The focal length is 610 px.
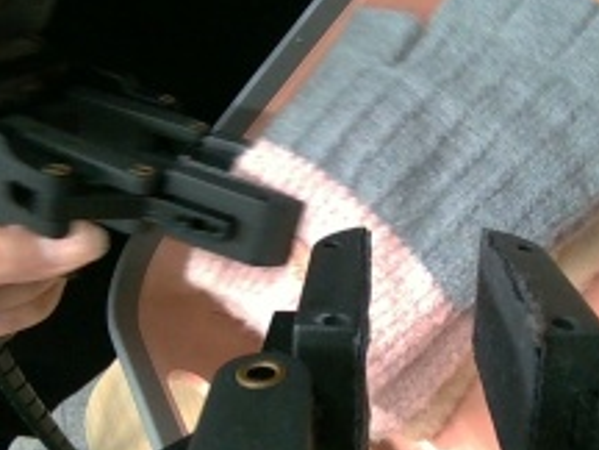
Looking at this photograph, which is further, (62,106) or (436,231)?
(62,106)

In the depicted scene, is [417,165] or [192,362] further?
[192,362]

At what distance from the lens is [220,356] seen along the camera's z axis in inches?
10.59

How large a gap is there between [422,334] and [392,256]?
0.95 inches

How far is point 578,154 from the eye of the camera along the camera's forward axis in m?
0.176

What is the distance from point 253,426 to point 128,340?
0.189 meters

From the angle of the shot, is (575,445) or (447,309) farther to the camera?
(447,309)

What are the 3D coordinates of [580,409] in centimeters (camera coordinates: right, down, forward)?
(3.1, 2.1, 6.4)

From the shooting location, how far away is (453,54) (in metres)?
0.207

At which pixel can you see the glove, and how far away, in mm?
[525,109], 187 mm

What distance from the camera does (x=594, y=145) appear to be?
0.177 m

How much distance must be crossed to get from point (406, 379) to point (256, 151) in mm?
84

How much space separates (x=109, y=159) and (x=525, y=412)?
13.9 cm

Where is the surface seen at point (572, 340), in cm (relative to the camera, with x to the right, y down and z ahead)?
(3.0, 1.3, 6.3)

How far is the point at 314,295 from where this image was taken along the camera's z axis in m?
0.083

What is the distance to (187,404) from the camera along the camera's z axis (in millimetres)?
235

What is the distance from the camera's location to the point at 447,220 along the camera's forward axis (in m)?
0.175

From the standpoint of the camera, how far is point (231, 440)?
6.2 centimetres
